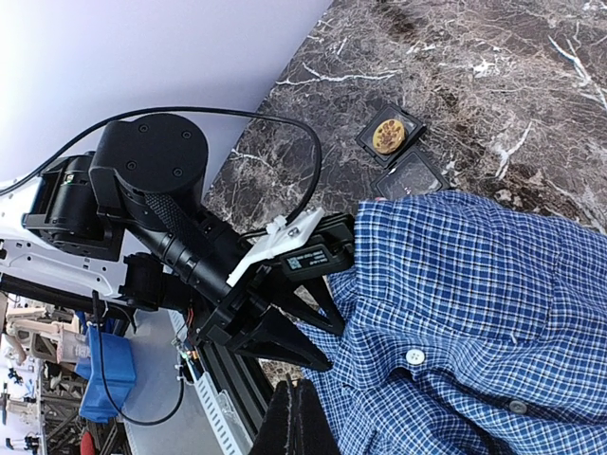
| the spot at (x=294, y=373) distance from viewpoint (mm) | 362 |
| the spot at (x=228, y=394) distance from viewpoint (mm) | 425 |
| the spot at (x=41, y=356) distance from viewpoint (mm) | 1949 |
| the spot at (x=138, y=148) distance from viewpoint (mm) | 171 |
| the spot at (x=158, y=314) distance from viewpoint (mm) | 648 |
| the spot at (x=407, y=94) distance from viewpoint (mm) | 367 |
